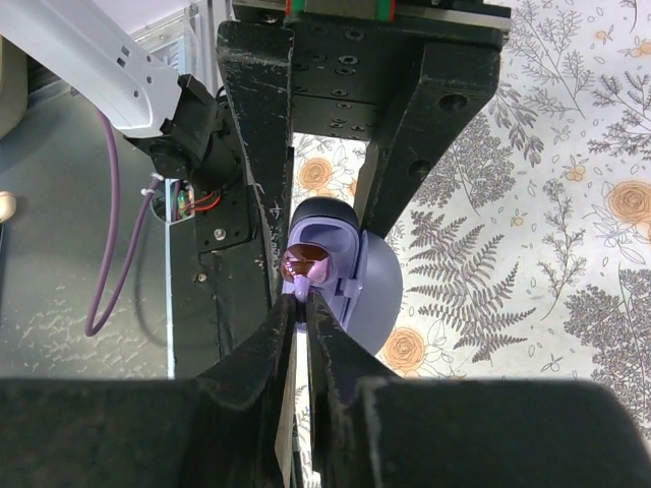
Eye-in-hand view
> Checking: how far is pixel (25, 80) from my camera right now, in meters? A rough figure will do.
About 0.72 m from the camera.
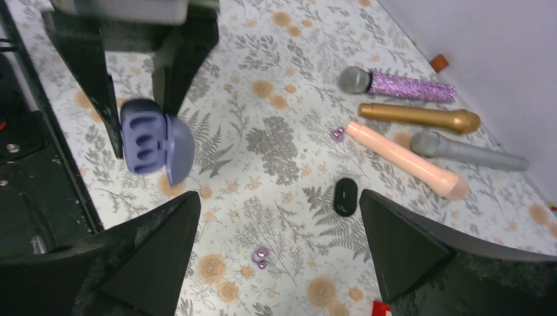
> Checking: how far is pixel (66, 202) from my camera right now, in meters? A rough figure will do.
About 0.42 m from the camera.
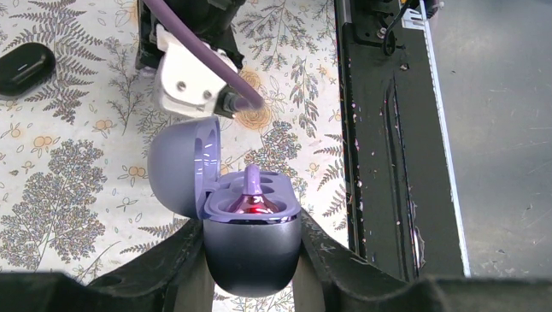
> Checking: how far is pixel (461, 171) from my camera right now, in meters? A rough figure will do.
About 0.46 m from the camera.
